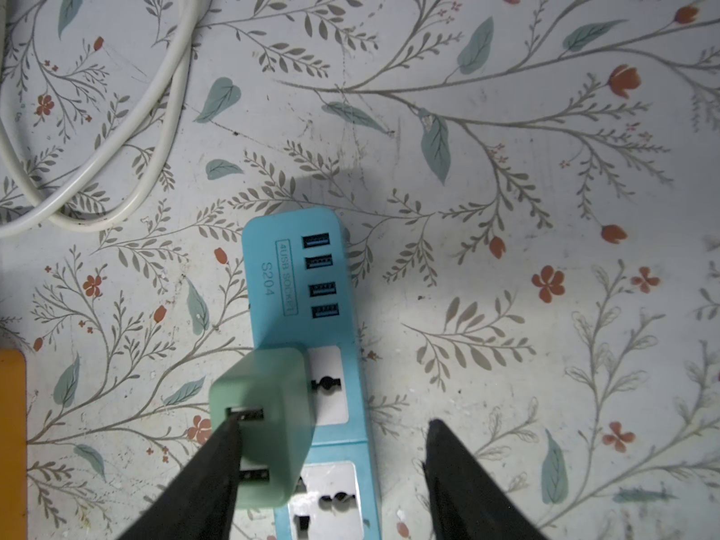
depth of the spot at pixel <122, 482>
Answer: 176 millimetres
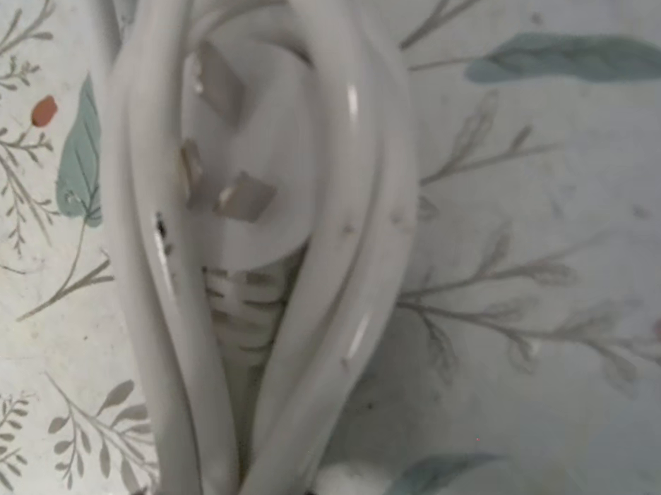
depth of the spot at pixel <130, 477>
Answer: 119 millimetres
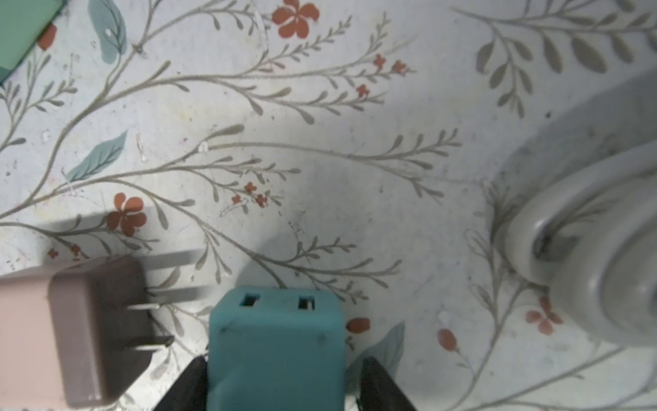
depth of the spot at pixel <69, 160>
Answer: 97 millimetres
